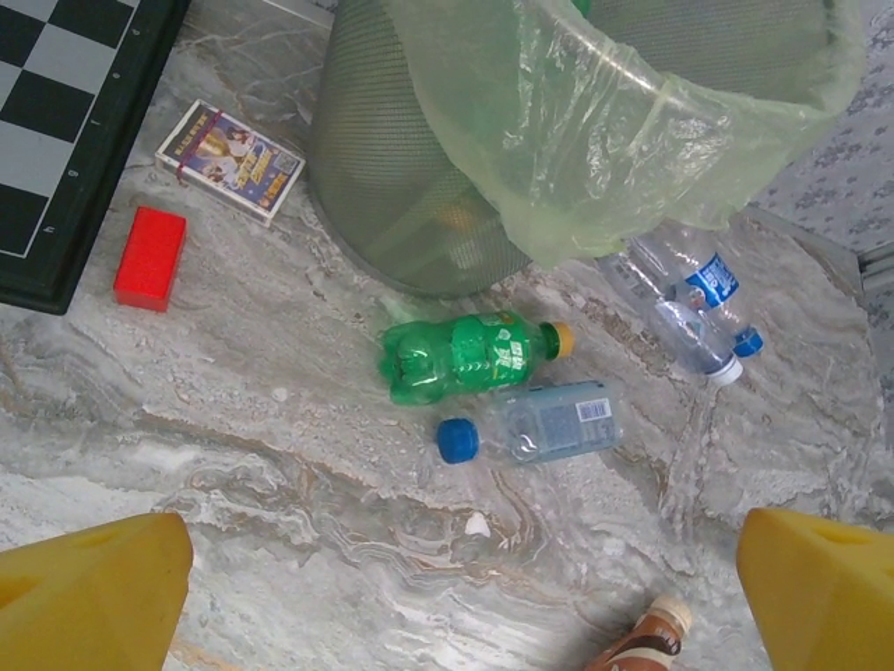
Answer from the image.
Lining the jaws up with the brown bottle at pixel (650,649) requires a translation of 15 cm to the right and 32 cm down.
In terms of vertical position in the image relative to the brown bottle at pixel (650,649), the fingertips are further up.
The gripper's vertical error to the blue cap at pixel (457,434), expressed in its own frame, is 16 cm down.
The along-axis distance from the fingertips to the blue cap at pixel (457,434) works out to 26 cm.
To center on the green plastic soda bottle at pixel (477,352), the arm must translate right.
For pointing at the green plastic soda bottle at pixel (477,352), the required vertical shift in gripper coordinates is down.
